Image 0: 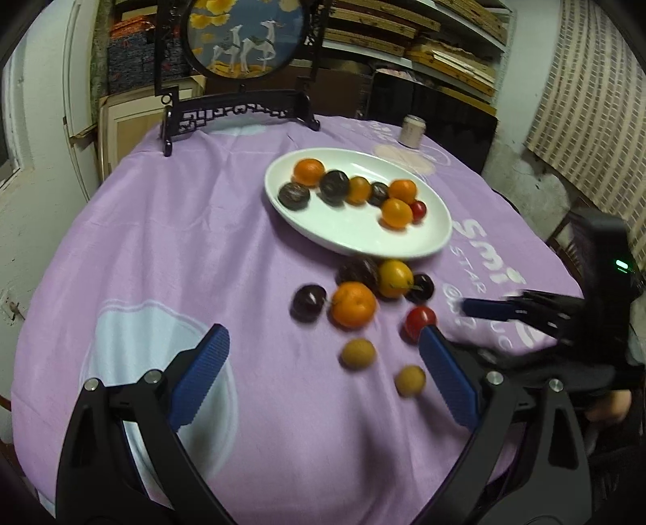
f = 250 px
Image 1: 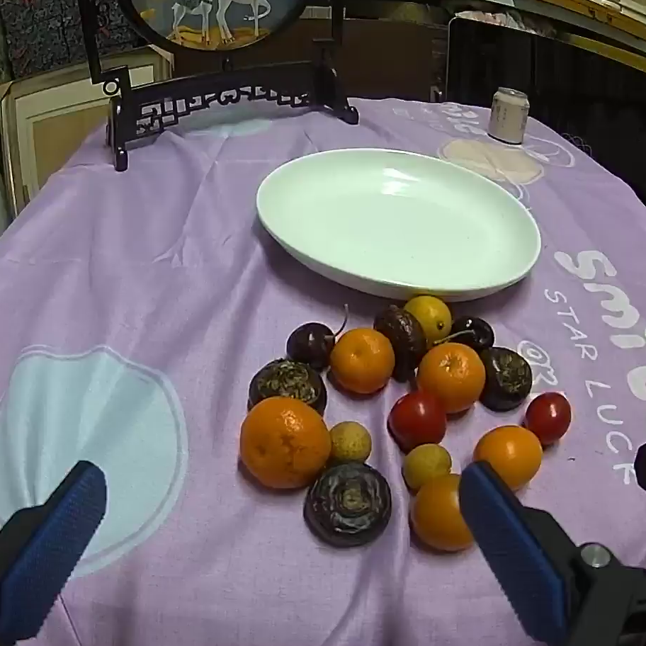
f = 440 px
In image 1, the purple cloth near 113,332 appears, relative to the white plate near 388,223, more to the left.
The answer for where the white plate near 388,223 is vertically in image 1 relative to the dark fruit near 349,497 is up.
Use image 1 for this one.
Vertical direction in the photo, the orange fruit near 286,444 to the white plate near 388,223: up.
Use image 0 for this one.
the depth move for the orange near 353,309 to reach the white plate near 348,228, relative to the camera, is farther
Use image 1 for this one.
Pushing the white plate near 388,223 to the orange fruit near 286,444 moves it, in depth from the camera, closer
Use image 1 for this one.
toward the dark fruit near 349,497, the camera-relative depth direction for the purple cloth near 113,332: closer
